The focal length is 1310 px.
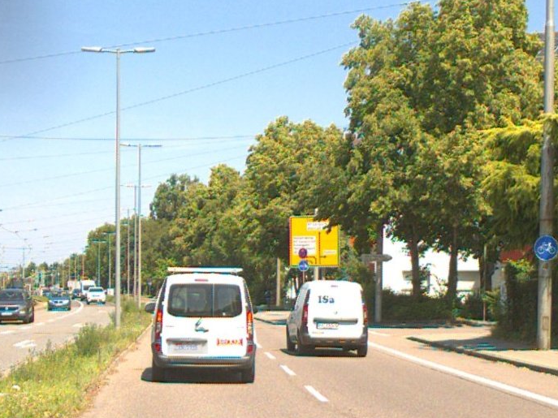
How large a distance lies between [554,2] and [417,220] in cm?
2752

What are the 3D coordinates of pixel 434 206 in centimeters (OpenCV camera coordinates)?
(689, -9, 5885)

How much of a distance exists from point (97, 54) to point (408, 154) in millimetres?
23107

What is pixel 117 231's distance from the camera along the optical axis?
41358mm

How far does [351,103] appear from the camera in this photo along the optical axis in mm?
60976

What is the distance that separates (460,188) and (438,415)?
42484 mm

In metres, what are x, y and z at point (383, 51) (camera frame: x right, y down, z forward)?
(4.93, -7.05, 62.56)

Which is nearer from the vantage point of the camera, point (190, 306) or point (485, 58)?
point (190, 306)

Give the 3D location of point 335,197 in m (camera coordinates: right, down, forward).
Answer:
(2.62, -0.48, 61.87)

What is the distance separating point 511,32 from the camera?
6269cm

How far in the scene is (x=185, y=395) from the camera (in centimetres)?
1915

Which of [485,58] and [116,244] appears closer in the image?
[116,244]

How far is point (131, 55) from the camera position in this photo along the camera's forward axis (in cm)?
4184

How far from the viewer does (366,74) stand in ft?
220

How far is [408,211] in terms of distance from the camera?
61.5 metres

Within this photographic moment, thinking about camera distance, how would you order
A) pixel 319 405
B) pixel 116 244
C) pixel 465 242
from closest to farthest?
pixel 319 405 < pixel 116 244 < pixel 465 242

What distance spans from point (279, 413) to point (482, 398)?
4.41m

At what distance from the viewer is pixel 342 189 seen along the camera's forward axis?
198ft

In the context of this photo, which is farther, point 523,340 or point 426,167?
point 426,167

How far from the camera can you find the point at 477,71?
59509 millimetres

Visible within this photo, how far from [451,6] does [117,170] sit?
2532 cm

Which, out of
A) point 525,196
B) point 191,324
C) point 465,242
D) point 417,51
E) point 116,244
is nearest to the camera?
point 191,324

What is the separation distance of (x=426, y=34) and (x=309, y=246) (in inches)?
777
